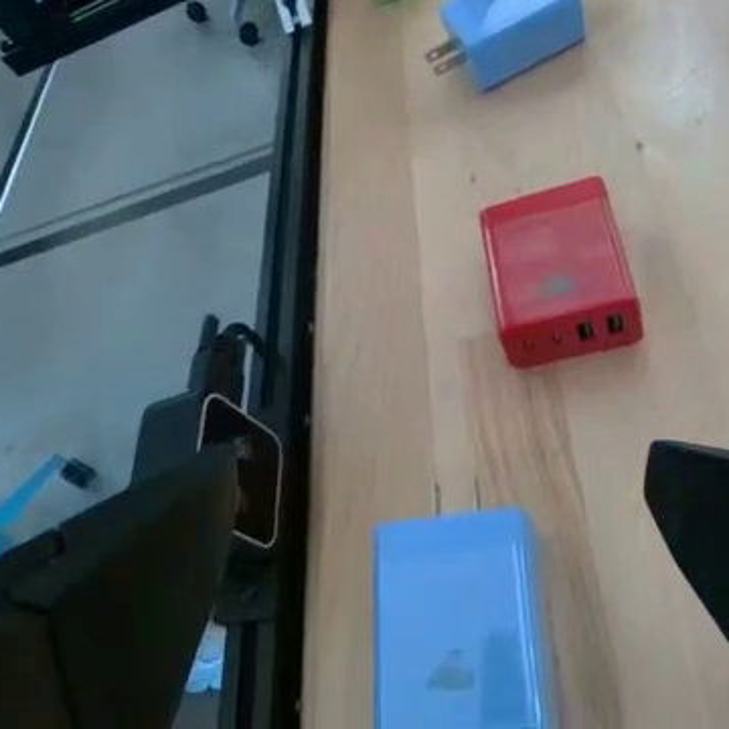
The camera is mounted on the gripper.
Is the red plug block near (557, 268) lost if only the left half of the frame is kept?
Answer: yes
Taking the top-left corner as the origin, which would have the maximum y pixel coordinate, the light-blue plug block near (452, 610) or the red plug block near (557, 268)?
Answer: the light-blue plug block
If someone blew on the red plug block near (557, 268) from the side facing away from the middle of the photo, which way would it drift in the image, right or left?
Answer: left
Working up from the photo's lower edge, would the light-blue plug block near (452, 610) be met sooner than the red plug block near (557, 268)?
Answer: yes
